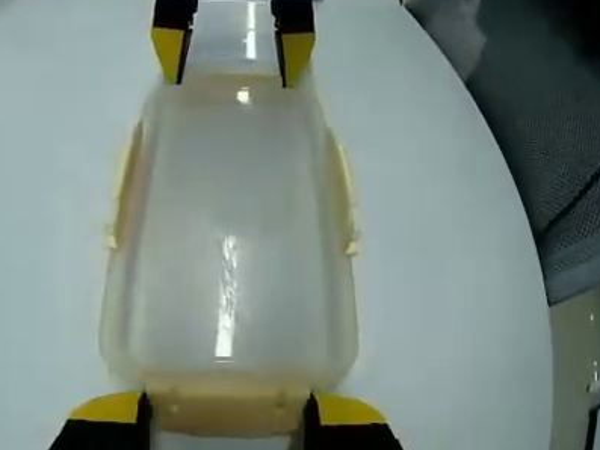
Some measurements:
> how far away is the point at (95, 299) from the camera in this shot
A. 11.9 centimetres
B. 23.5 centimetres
A.
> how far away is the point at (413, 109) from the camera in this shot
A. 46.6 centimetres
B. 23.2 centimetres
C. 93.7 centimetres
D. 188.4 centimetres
B.
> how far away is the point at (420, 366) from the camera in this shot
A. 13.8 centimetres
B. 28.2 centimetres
A.
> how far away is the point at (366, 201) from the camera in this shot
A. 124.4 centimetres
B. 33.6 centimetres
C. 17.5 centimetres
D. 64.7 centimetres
C.
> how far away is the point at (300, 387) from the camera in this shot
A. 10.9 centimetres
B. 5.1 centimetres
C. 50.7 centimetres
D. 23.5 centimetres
A.
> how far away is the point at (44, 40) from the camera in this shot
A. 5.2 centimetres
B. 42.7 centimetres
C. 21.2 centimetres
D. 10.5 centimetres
C.
